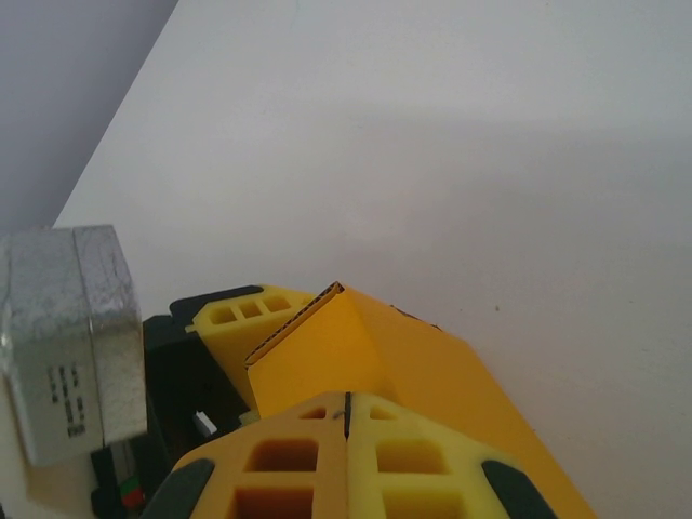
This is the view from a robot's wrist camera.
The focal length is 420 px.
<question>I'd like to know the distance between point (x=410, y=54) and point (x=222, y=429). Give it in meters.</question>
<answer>0.252 m</answer>
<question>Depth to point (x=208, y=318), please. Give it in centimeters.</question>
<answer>16.4 cm</answer>
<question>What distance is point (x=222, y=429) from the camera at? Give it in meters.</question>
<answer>0.143 m</answer>
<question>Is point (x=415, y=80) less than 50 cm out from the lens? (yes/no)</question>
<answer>yes</answer>
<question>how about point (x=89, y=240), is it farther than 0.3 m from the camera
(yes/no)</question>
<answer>no</answer>
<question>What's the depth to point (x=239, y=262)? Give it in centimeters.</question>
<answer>30.2 cm</answer>
